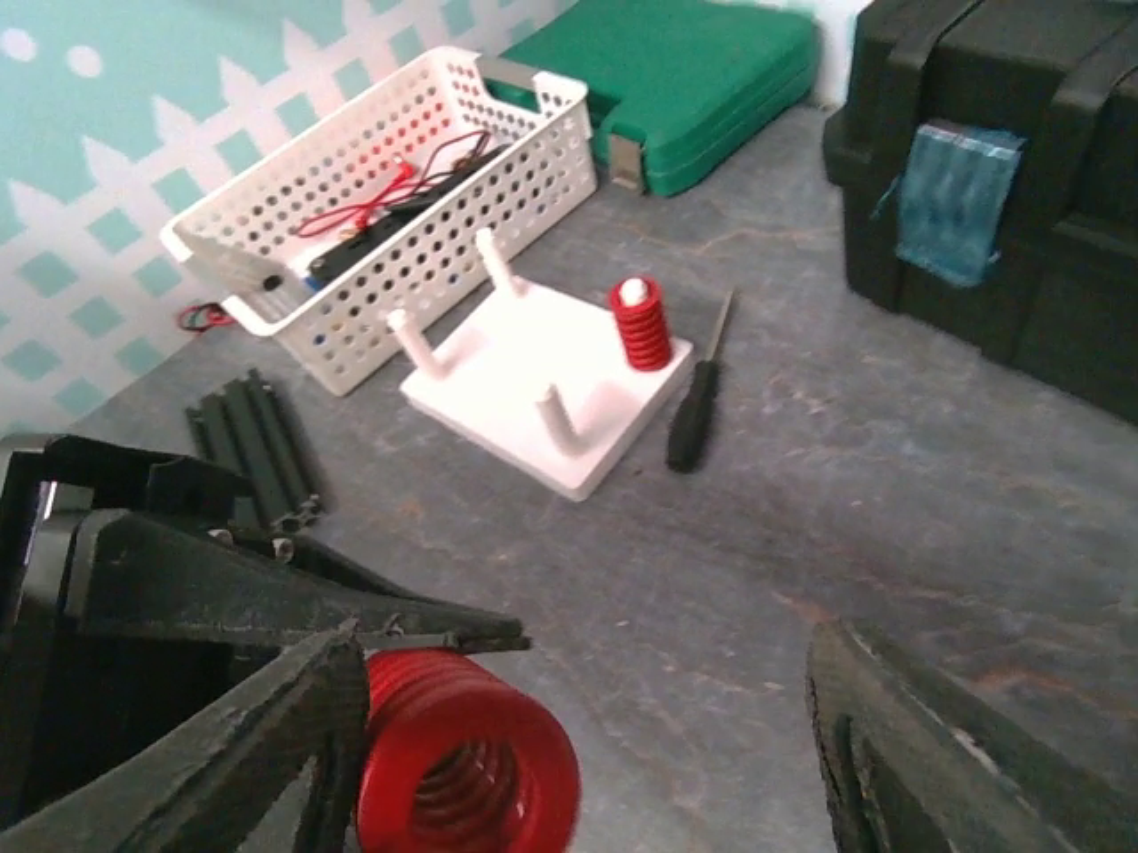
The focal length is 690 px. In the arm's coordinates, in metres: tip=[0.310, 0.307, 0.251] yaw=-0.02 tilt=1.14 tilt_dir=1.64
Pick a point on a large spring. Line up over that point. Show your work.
Large spring: at (472, 772)
Going straight down, the gripper lands: below the picture
Error right in the picture ≈ -0.021 m
Error up in the picture ≈ -0.009 m (measured parallel to the ground, though from here the point appears above the landing spot)
Picture right, in the arm's axes = (cos(yaw), sin(yaw)) = (cos(-0.02), sin(-0.02)) = (1.000, -0.020)
Picture up, in the arm's axes = (-sin(yaw), cos(yaw)) = (0.020, 1.000)
Move = error right * picture right + error up * picture up = -0.021 * (1.000, -0.020) + (-0.009) * (0.020, 1.000) = (-0.021, -0.009) m
Target = tip + move = (0.310, 0.307) + (-0.021, -0.009) = (0.289, 0.298) m
Distance to move = sqrt((-0.021)^2 + (-0.009)^2) = 0.023 m
Lined up before moving (within 0.02 m)? 0.023 >= 0.02, so no
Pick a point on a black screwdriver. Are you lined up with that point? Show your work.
Black screwdriver: at (689, 434)
Going straight down, the gripper lands: below the picture
Error right in the picture ≈ 0.020 m
Error up in the picture ≈ 0.200 m
Picture right, in the arm's axes = (cos(yaw), sin(yaw)) = (cos(-0.02), sin(-0.02)) = (1.000, -0.020)
Picture up, in the arm's axes = (-sin(yaw), cos(yaw)) = (0.020, 1.000)
Move = error right * picture right + error up * picture up = 0.020 * (1.000, -0.020) + 0.200 * (0.020, 1.000) = (0.024, 0.200) m
Target = tip + move = (0.310, 0.307) + (0.024, 0.200) = (0.334, 0.507) m
Distance to move = sqrt(0.024^2 + 0.200^2) = 0.201 m
Lined up (within 0.02 m)? 0.201 >= 0.02, so no
